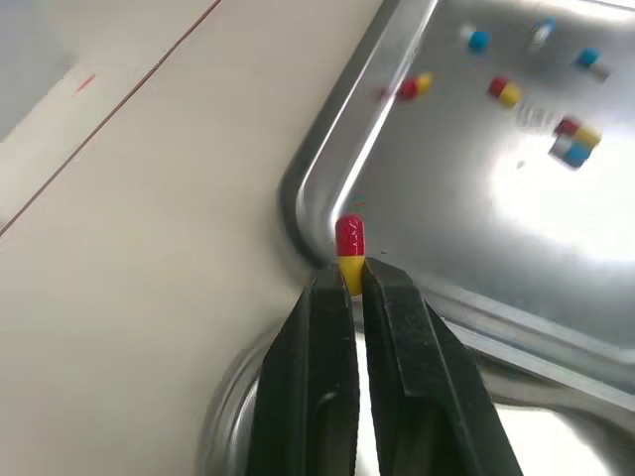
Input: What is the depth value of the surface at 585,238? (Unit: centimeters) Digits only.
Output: 19.0
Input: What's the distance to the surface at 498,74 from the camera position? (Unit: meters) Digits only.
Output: 0.245
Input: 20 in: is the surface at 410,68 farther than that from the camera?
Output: no
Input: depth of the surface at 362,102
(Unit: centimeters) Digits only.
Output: 22.2
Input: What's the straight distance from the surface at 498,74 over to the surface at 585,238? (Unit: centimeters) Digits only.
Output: 11.9
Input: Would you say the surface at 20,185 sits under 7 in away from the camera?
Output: no
